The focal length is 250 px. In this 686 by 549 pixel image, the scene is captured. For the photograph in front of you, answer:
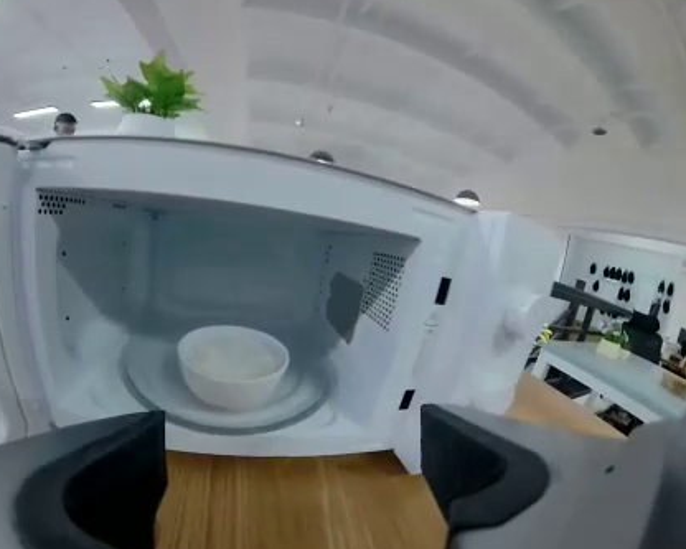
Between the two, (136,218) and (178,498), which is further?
(136,218)

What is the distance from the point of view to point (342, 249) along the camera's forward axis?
1.140 feet

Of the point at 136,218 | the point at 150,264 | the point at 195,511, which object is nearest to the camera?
the point at 195,511

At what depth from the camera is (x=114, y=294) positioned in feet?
0.80

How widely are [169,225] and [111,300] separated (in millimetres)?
155

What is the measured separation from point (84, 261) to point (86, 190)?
0.12 meters

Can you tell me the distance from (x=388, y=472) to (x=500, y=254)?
0.765 ft

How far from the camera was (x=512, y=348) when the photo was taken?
19.7cm

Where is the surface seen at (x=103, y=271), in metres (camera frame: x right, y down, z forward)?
(-0.281, -0.009, 0.212)

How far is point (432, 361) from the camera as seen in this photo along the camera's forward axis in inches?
8.03

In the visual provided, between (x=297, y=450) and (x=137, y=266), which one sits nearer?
(x=297, y=450)

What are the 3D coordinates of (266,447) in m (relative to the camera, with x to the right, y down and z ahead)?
(-0.063, 0.154, 0.183)

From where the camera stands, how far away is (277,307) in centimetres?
43.8

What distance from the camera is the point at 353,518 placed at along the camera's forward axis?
15.9 centimetres

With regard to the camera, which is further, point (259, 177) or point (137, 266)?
point (137, 266)

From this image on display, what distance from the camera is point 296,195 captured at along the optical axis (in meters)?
0.15

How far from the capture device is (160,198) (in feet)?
0.45

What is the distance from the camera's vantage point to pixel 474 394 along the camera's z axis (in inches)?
7.69

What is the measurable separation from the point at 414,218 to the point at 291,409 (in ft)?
0.65

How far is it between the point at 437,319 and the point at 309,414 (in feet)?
0.48

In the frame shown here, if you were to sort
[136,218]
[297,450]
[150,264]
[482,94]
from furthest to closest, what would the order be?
[482,94]
[150,264]
[136,218]
[297,450]

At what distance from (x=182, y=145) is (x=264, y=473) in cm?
27.0

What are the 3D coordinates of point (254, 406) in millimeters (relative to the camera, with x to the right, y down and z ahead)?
(-77, 120, 196)
